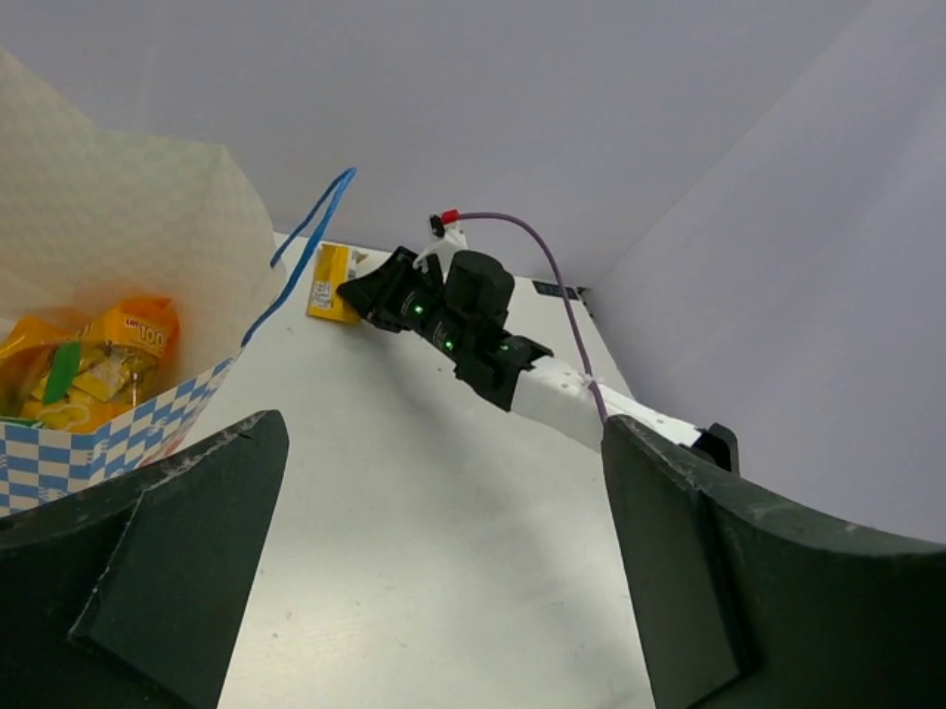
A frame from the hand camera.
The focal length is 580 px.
approach-axis distance from the fingertips to the bag at x=104, y=353: 0.206 metres
the bag at x=104, y=353 lateral offset from the gripper axis: left 0.276 metres
